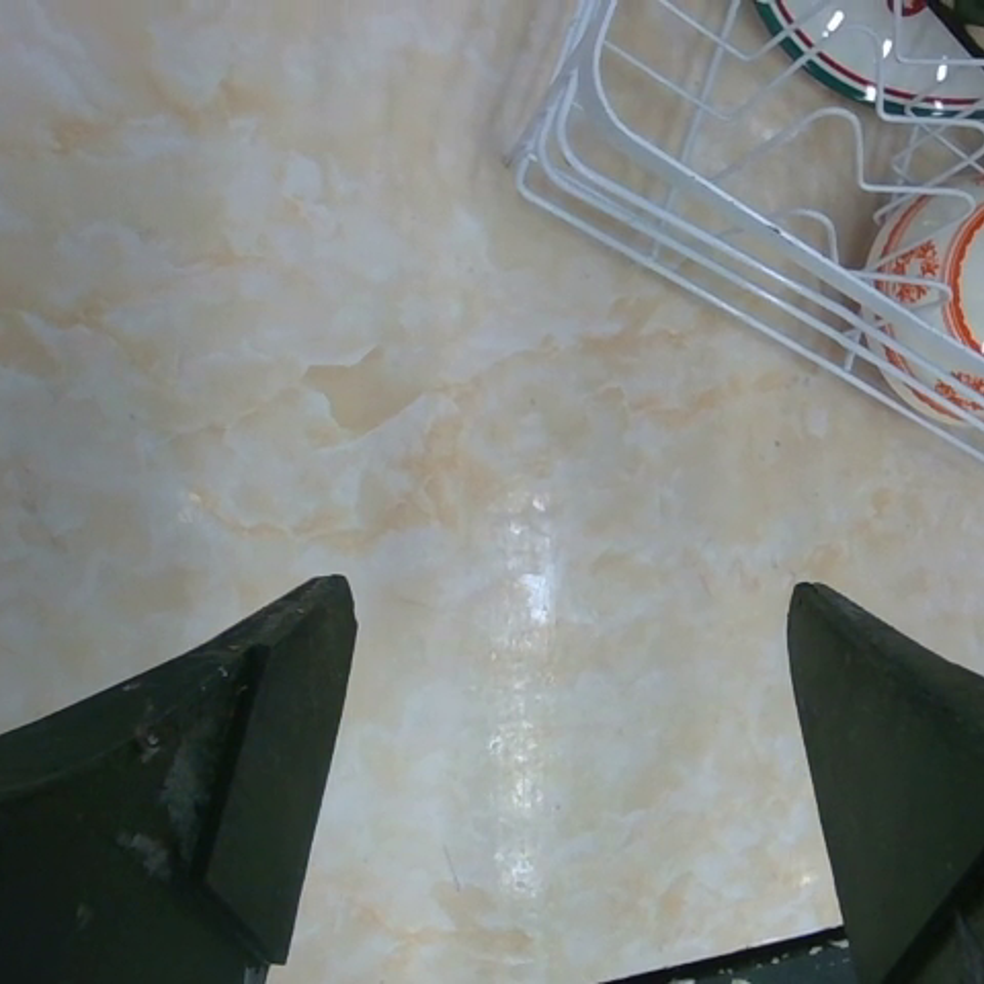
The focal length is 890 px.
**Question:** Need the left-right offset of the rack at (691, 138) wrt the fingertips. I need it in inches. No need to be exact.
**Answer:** 2 inches right

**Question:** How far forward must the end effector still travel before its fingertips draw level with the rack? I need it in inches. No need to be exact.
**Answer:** 11 inches

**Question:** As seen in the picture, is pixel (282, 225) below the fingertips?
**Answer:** no

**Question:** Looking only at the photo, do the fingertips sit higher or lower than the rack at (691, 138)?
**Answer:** lower

